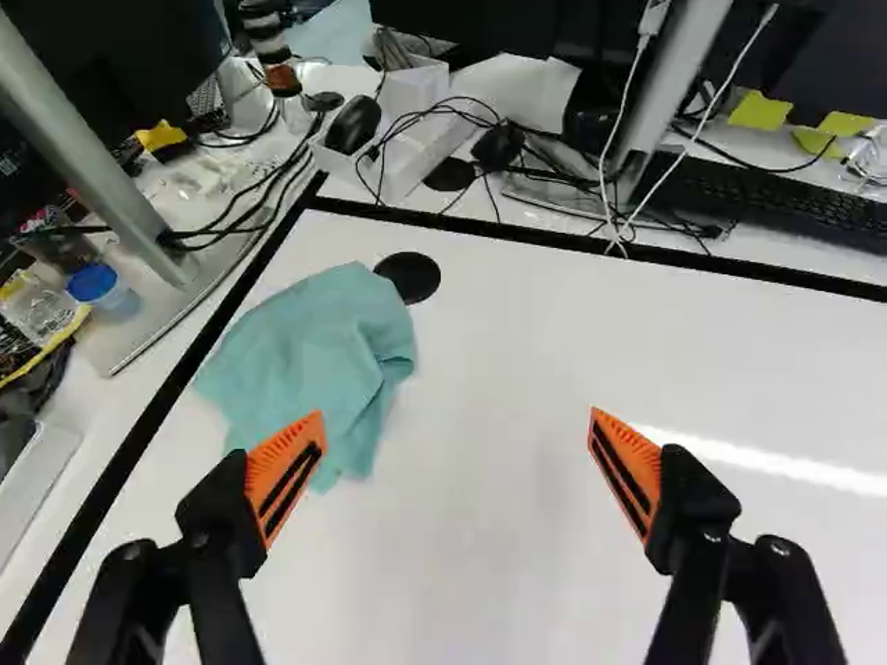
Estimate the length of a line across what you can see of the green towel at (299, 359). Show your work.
Actual size ≈ 18.5 cm
Edge pixels: (232, 329), (390, 400)
Size in the image = √((390 - 232)² + (400 - 329)²) = 173 px
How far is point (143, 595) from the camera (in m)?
0.095
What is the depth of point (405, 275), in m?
0.429
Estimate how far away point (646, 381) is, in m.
0.357
